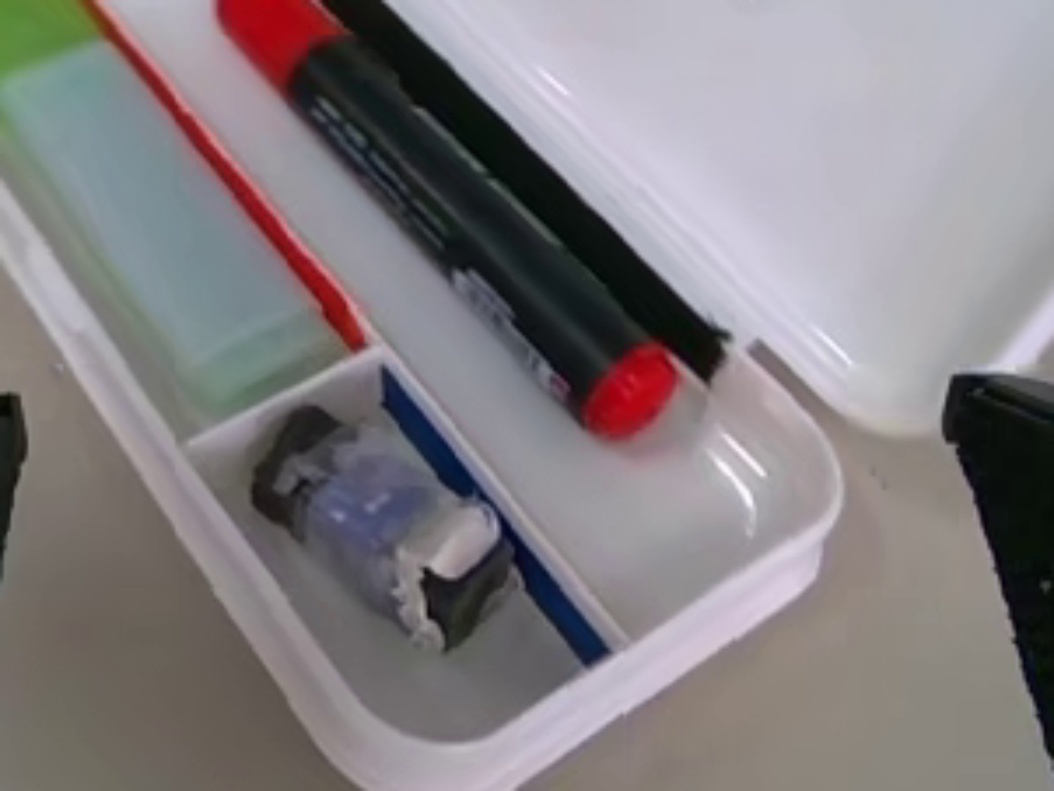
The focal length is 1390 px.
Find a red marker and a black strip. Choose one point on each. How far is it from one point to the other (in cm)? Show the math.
Red marker: at (527, 288), depth ≈ 22.5 cm
Black strip: at (660, 309), depth ≈ 22.5 cm
Gap in the image plane ≈ 2.2 cm
Depth gap = 22.5 - 22.5 = 0.0 cm
Distance = √(gap in the image plane² + depth gap²) = √(2.2² + 0.0²) = 2.2 cm
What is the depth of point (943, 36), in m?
0.20
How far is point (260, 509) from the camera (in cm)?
21.1
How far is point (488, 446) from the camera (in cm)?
22.1
